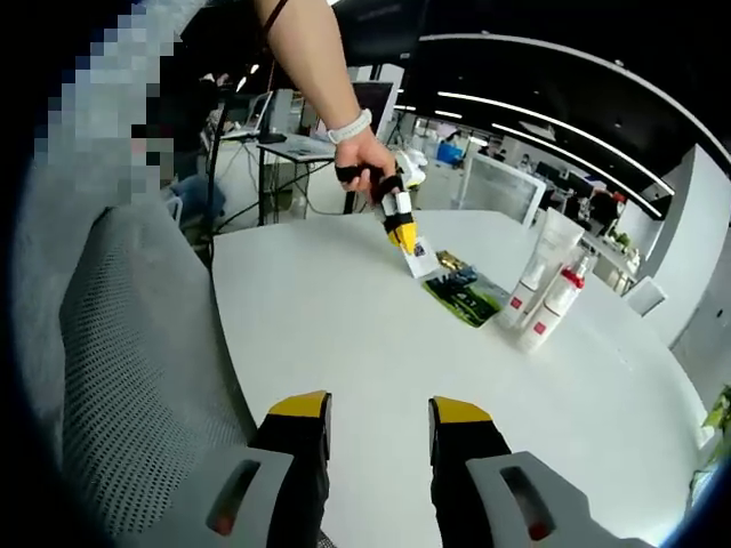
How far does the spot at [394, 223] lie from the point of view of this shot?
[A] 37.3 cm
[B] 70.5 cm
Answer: [A]
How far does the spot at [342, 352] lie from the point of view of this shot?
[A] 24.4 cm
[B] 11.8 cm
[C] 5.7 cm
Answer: [A]
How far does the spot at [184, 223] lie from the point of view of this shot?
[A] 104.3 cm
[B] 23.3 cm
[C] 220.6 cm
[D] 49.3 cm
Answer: [A]
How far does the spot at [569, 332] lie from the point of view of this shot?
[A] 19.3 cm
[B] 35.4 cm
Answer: [B]
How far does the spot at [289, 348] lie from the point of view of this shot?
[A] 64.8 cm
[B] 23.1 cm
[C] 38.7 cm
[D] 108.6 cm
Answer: [B]
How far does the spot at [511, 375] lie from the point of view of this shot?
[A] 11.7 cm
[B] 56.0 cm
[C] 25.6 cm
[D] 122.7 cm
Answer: [C]
